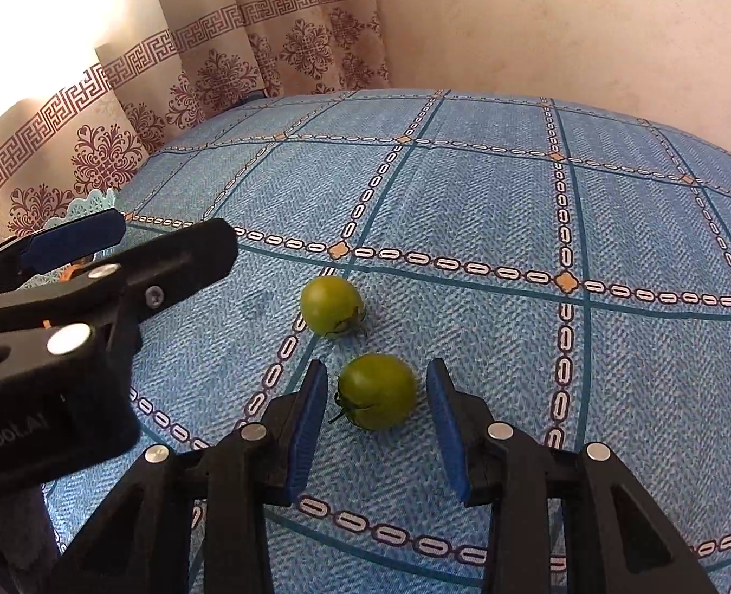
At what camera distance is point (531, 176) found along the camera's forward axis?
20.1 centimetres

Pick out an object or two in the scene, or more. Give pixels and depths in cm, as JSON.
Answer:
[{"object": "blue checked cloth", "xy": [488, 207], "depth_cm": 18.9}]

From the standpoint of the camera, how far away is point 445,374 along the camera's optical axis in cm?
10.7

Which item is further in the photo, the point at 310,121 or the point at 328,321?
the point at 310,121

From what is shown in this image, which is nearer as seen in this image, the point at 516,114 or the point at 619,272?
the point at 619,272

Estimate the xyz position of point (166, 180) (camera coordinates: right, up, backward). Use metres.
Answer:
(-0.225, 0.128, -0.312)

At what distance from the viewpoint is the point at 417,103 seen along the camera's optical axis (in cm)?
32.0

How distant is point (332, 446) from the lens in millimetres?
127

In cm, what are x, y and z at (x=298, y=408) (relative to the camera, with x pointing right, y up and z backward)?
(-1.9, -3.2, -9.1)

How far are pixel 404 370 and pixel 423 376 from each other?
21 mm

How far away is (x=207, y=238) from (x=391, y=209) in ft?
0.449

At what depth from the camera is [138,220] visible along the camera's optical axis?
0.894 ft

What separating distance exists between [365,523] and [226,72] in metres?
0.657

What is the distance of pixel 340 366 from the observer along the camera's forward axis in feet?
0.491

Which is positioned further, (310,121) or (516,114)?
(310,121)

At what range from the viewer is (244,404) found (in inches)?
5.75

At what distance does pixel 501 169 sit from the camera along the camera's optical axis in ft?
0.699

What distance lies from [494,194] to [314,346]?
0.143 meters
